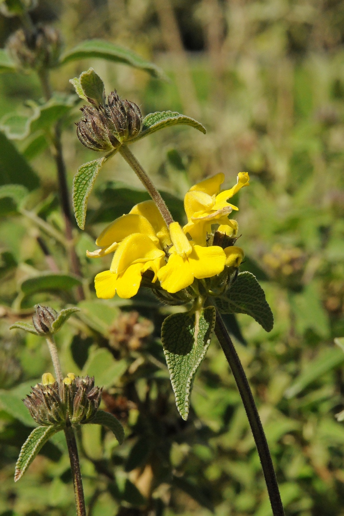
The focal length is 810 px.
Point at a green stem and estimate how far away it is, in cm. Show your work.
Pixel: (146, 183)
Edge pixels: (122, 145), (172, 221)
Span in pixels = sqrt((172 - 122)^2 + (221 - 145)^2) = 91 px
True span: about 4.2 cm
Depth = focal length * true span / span in pixels = 810 * 4.2 / 91 = 37.4 cm
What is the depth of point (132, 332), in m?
0.547
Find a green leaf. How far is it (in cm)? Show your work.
Pixel: (186, 350)
Edge pixels: (182, 417), (191, 314)
Span in pixels = sqrt((191 - 182)^2 + (417 - 314)^2) = 103 px
True span: about 4.9 cm
Depth = focal length * true span / span in pixels = 810 * 4.9 / 103 = 38.5 cm
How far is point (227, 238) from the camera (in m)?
0.403
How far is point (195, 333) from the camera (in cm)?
38.8
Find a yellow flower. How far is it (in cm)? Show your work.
Pixel: (131, 225)
Edge pixels: (86, 253), (161, 217)
Span in pixels = sqrt((161 - 86)^2 + (253 - 217)^2) = 83 px
True span: about 4.3 cm
Depth = focal length * true span / span in pixels = 810 * 4.3 / 83 = 42.0 cm
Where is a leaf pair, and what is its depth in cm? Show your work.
Pixel: (50, 431)
Edge pixels: (19, 454), (118, 419)
Span in pixels = sqrt((118 - 19)^2 + (454 - 419)^2) = 105 px
True span: about 5.2 cm
Depth = focal length * true span / span in pixels = 810 * 5.2 / 105 = 40.1 cm
